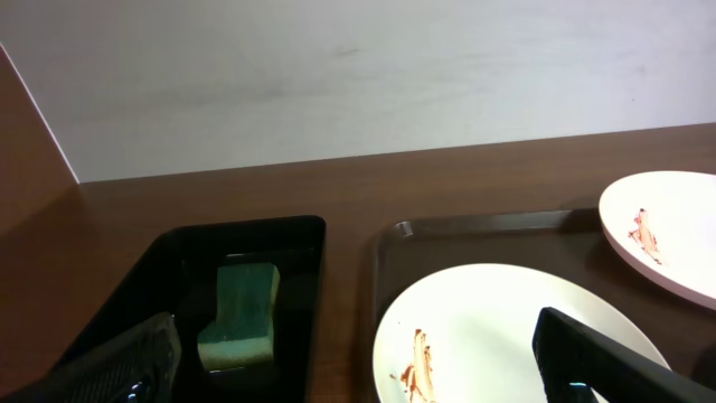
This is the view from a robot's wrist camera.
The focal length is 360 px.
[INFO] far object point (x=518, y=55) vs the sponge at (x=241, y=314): point (x=518, y=55)
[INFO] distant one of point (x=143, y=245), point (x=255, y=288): point (x=143, y=245)
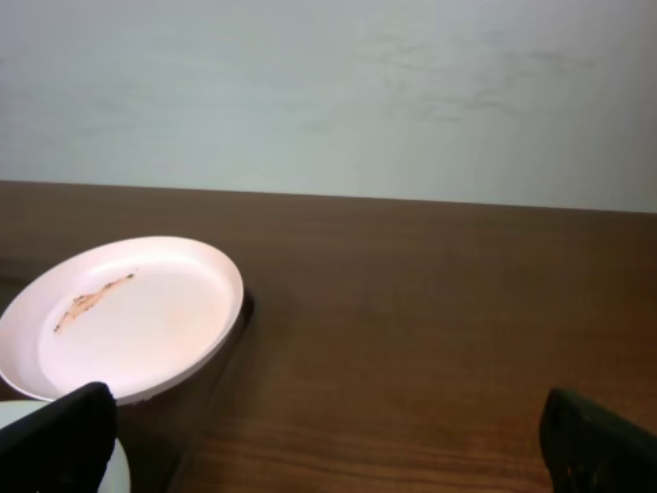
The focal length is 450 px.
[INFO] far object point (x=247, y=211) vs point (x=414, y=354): point (x=247, y=211)
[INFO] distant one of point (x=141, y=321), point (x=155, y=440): point (x=141, y=321)
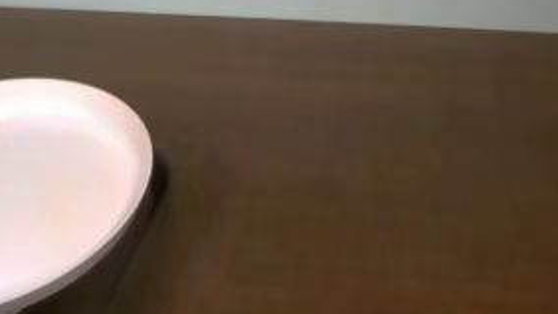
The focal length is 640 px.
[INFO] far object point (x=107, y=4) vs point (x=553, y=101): point (x=107, y=4)
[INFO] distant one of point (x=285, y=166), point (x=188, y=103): point (x=188, y=103)
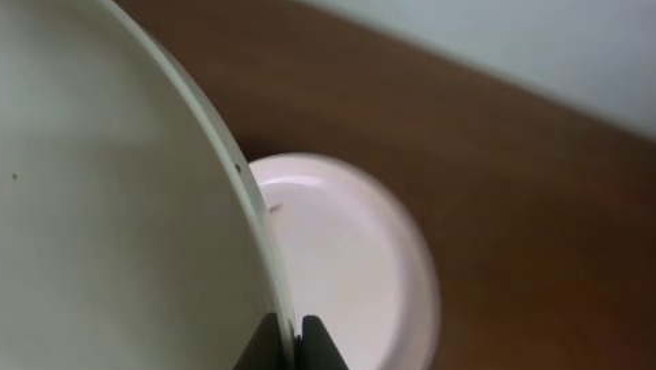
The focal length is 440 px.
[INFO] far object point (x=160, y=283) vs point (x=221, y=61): point (x=221, y=61)
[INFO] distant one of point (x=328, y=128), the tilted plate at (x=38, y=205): point (x=328, y=128)
